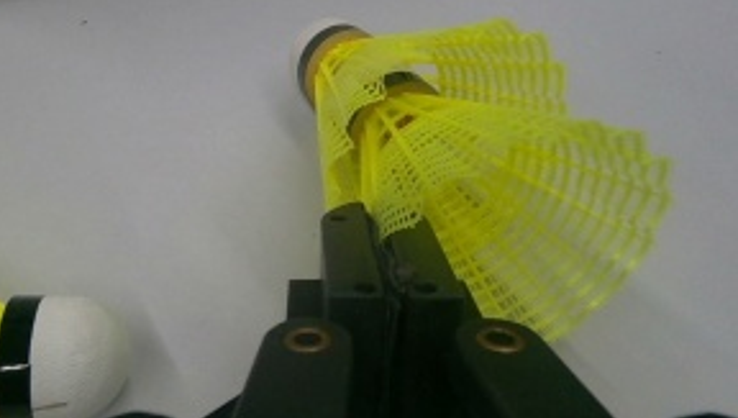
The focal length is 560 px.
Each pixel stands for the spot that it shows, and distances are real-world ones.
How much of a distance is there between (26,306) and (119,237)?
1.67 inches

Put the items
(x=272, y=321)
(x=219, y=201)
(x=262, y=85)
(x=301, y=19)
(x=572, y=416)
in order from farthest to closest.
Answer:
(x=301, y=19) → (x=262, y=85) → (x=219, y=201) → (x=272, y=321) → (x=572, y=416)

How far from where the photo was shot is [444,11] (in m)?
0.21

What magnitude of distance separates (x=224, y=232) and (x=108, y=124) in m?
0.06

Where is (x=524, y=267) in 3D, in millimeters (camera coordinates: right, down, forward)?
(37, 14, 138)

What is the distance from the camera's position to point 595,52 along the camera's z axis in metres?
0.20

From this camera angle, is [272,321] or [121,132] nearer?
[272,321]

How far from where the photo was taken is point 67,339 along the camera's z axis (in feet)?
0.34

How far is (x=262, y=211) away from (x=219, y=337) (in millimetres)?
38

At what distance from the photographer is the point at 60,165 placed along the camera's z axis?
0.16 metres

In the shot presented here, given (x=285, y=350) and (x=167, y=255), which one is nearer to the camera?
(x=285, y=350)

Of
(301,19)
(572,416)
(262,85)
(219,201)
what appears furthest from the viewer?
(301,19)

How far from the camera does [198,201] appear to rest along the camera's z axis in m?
0.15

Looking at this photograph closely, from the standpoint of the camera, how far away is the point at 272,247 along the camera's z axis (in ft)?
0.49

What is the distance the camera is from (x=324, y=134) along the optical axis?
0.14m

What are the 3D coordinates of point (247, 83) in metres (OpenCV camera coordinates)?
(-0.041, -0.042, 0.186)

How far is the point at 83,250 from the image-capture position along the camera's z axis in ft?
0.47

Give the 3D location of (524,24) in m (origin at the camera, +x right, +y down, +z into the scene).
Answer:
(0.057, -0.068, 0.212)

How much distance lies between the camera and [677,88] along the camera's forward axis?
0.642 feet

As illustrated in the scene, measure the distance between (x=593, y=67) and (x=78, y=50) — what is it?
0.18 metres

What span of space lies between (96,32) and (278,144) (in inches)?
3.56

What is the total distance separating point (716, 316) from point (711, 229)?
2.8 centimetres

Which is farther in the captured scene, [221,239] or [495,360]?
[221,239]
